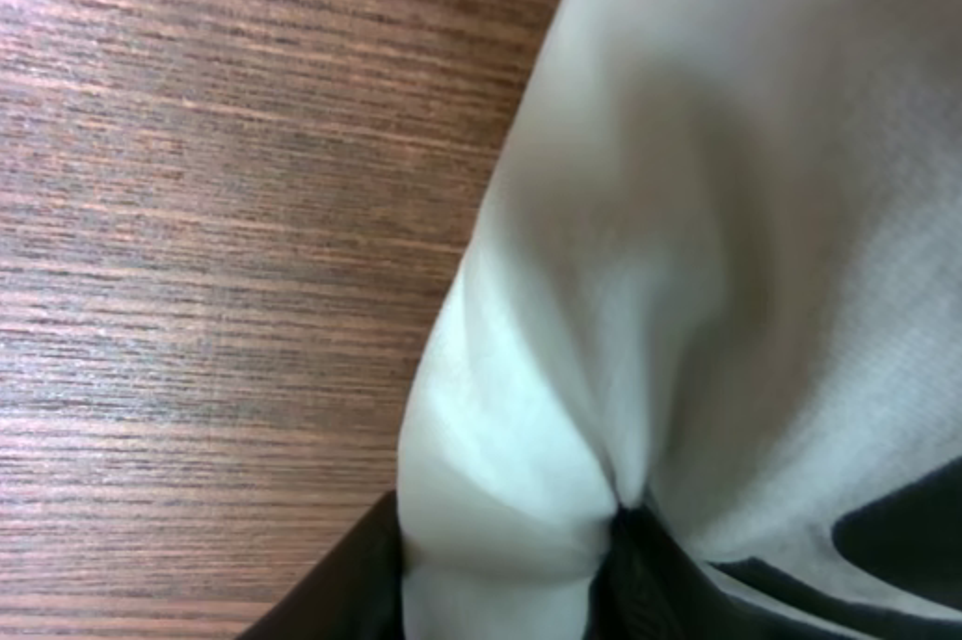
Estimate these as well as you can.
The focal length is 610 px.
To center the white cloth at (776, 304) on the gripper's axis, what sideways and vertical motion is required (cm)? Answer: 4.5 centimetres right, then 2.9 centimetres up
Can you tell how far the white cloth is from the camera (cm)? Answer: 10.0 centimetres
